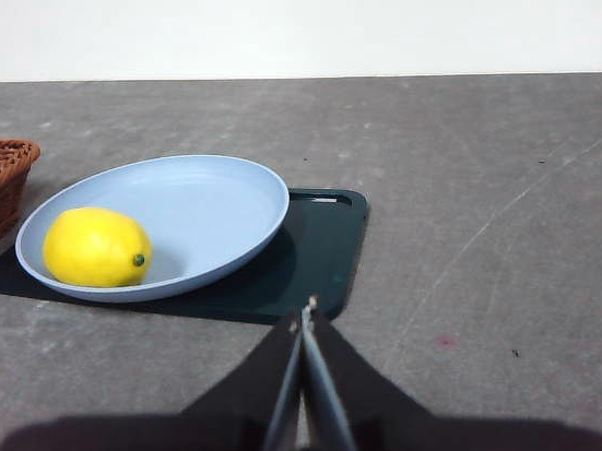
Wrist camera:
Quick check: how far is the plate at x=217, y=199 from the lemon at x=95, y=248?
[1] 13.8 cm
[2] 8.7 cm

[1]

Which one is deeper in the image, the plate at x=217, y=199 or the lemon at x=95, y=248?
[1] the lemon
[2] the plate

[2]

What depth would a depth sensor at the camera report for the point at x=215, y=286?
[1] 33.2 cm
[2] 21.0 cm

[1]

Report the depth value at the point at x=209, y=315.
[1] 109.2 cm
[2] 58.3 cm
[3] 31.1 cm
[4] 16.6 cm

[3]

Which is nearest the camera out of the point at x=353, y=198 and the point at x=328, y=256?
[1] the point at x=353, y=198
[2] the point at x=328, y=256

[2]

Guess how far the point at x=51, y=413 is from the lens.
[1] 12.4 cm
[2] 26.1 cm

[2]

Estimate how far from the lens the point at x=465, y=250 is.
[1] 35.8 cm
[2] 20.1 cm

[1]

